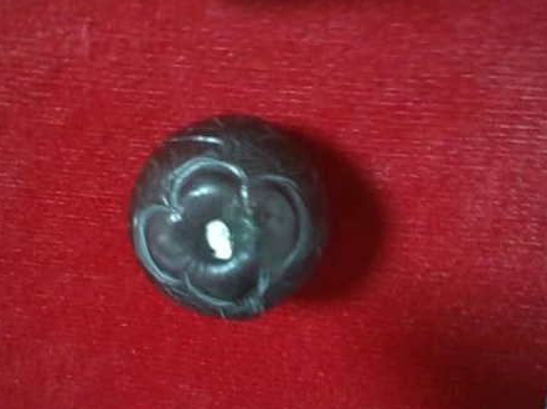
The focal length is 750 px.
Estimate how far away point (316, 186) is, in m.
0.22
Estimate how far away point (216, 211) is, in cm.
20.5
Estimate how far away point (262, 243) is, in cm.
20.5
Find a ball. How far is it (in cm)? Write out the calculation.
Location: (227, 216)
Edge pixels: (159, 148), (296, 286)
Apparent span = √((296 - 159)² + (286 - 148)²) = 194 px
Real span ≈ 5.6 cm
Depth = focal length · real span / apparent span = 750 · 5.6 / 194 = 21.6 cm
